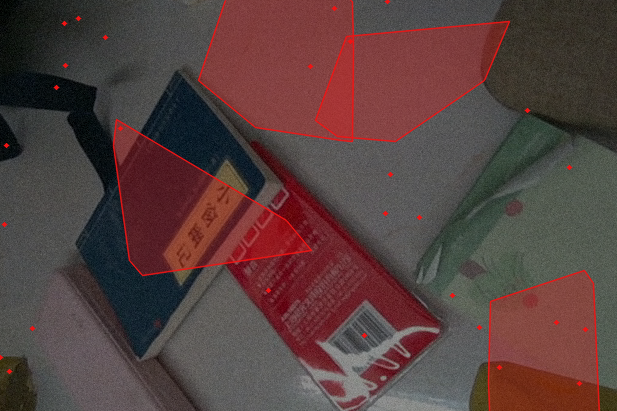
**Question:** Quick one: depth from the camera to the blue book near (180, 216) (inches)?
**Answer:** ~13.2 inches

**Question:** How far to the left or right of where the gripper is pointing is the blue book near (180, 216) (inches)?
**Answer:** left by 1.9 inches

